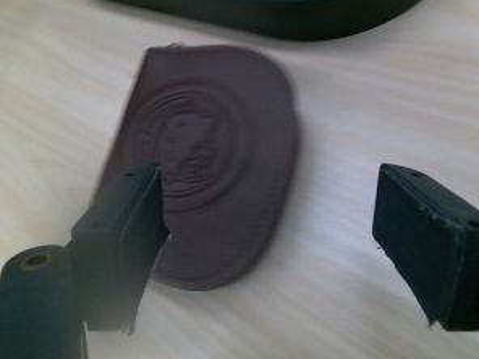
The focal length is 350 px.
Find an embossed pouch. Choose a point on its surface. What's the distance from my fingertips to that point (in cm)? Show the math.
Where the fingertips would meet: pixel (266, 185), depth ≈ 11.2 cm
Embossed pouch: pixel (209, 125), depth ≈ 15.3 cm
Forward = object depth - fingertip depth = 15.3 - 11.2 = 4.1 cm
Right of the fingertips ≈ -2.2 cm
Down from the fingertips ≈ -2.4 cm
Total distance = √(forward² + right² + down²) = √(4.1² + (-2.2)² + (-2.4)²) = 5.2 cm
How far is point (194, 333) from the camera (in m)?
0.151
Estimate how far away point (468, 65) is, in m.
0.163
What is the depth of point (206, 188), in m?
0.144
